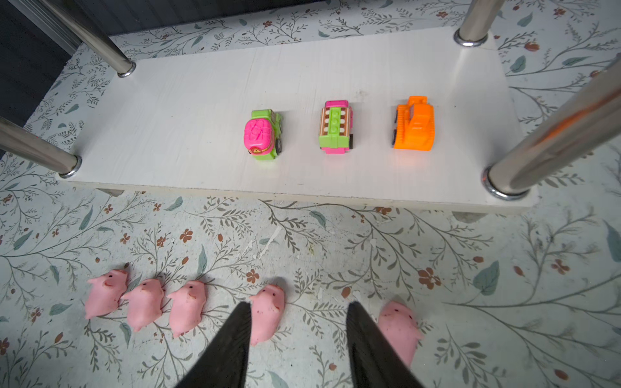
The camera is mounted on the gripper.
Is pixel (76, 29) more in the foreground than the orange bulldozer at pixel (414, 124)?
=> no
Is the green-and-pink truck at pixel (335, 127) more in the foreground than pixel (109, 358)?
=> yes
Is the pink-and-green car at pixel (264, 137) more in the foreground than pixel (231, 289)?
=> yes
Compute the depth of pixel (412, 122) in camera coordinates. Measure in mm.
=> around 171 mm
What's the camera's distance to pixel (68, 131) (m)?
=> around 0.413 m
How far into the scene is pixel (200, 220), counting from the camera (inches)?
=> around 11.1 in
